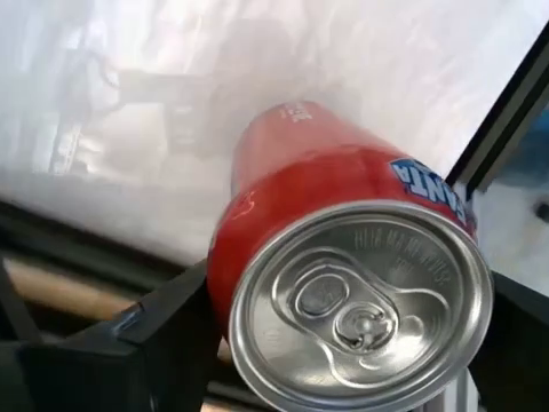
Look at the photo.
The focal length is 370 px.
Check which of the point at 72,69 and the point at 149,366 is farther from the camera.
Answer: point at 72,69
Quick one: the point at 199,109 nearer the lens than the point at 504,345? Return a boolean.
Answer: false
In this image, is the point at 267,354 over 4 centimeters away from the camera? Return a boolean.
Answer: true
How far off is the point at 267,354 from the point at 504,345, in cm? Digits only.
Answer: 4.8
